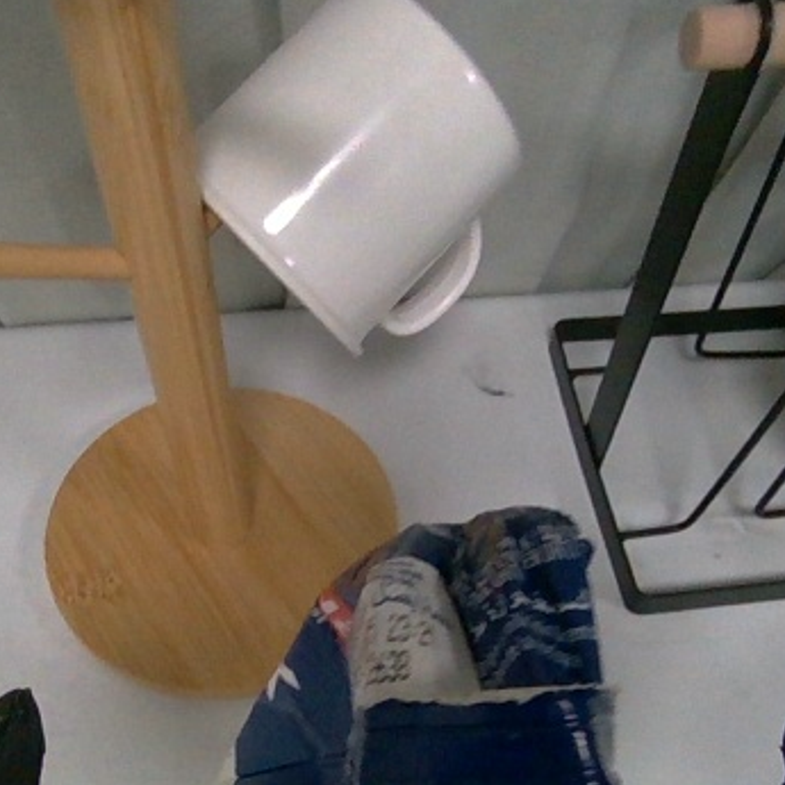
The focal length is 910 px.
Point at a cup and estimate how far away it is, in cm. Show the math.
Pixel: (351, 164)
Edges: (270, 270), (475, 66)
Span in the image = sqrt((475 - 270)^2 + (270 - 66)^2) = 289 px
Physical span ≈ 6.6 cm
Depth = focal length * physical span / span in the image = 910 * 6.6 / 289 = 20.8 cm
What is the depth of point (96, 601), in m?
0.312
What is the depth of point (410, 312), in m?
0.275
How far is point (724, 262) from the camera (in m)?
0.350
